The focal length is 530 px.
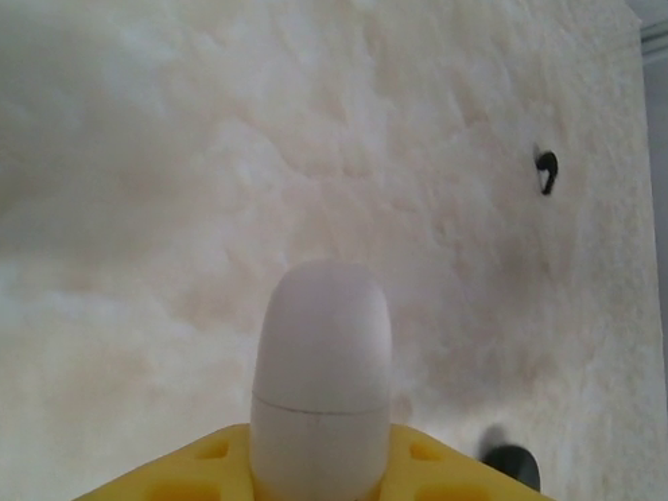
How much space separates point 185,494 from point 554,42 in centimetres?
48.7

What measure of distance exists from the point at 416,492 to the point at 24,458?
0.109m

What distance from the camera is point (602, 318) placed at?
19.48 inches

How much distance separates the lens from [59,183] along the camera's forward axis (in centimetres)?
14.1

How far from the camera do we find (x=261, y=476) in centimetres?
7.1

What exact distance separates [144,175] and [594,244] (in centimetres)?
44.8

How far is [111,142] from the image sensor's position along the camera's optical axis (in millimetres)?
153

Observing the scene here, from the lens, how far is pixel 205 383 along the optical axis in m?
0.170

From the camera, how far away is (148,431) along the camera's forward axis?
154mm

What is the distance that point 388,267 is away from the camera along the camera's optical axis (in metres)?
0.251

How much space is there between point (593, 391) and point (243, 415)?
1.265 ft

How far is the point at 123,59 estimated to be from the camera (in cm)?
15.9

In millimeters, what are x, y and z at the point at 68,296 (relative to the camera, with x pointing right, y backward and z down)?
(-72, -140, 13)

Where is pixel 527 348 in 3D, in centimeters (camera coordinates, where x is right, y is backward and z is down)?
(13.1, -36.3, 6.7)

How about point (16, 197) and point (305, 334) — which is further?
point (16, 197)

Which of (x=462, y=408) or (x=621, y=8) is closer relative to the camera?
(x=462, y=408)
